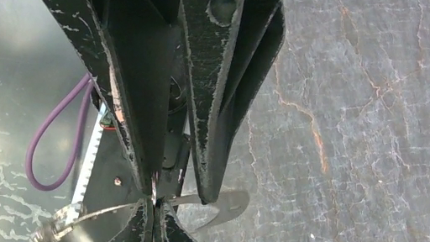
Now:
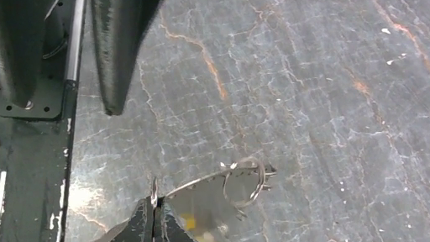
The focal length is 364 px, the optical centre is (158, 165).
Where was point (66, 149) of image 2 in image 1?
[175, 197]
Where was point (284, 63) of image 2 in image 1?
[393, 145]
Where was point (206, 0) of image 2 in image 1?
[323, 70]
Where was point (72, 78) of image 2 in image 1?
[188, 132]
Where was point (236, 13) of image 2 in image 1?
[352, 86]
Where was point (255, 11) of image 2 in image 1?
[373, 86]
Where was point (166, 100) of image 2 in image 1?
[269, 165]
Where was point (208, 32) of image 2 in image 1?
[320, 103]
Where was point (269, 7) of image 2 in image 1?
[388, 83]
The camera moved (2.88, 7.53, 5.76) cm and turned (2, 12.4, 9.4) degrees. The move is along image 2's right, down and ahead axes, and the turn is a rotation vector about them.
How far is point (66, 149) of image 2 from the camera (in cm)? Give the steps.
In image 1: (175, 197)
Lens distortion: small
With the camera's turn undone = (175, 197) rotated by (-2, -12.4, -9.4) degrees = (102, 214)
Disparity in y = 214 - 149 = 65 px
Pixels from centre = 214 - 165 = 49 px
Depth = (focal length * move down - pixels from centre * move ahead) / disparity = (364 * 7.53 - 49 * 5.76) / 65 = (2740.92 - 282.24) / 65 = 2458.68 / 65 = 37.8 cm
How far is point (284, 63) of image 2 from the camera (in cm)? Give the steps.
In image 1: (393, 145)
Lens distortion: small
With the camera's turn undone = (393, 145) rotated by (-2, -12.4, -9.4) degrees = (289, 131)
Disparity in y = 131 - 63 = 68 px
Pixels from centre = 131 - 165 = -34 px
Depth = (focal length * move down - pixels from centre * move ahead) / disparity = (364 * 7.53 - (-34) * 5.76) / 68 = (2740.92 - (-195.84)) / 68 = 2936.76 / 68 = 43.2 cm
